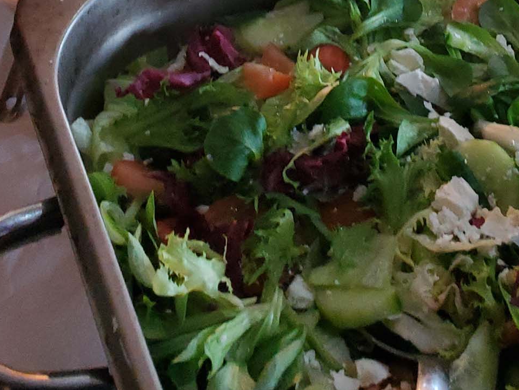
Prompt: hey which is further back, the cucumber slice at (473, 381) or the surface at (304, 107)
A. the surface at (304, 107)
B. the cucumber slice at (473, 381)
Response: A.

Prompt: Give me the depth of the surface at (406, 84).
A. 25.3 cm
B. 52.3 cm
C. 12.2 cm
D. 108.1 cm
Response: B.

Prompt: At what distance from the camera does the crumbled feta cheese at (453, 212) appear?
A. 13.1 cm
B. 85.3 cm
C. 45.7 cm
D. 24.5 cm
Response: C.

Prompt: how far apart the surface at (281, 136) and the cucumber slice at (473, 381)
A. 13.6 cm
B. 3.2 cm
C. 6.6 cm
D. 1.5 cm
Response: A.

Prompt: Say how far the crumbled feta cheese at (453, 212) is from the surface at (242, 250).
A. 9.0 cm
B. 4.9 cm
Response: A.

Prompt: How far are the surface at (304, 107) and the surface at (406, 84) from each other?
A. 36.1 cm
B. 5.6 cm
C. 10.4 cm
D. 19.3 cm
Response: B.

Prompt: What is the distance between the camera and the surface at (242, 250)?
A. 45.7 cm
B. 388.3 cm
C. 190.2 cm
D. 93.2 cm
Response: A.

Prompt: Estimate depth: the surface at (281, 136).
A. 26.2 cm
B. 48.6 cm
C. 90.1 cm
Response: B.

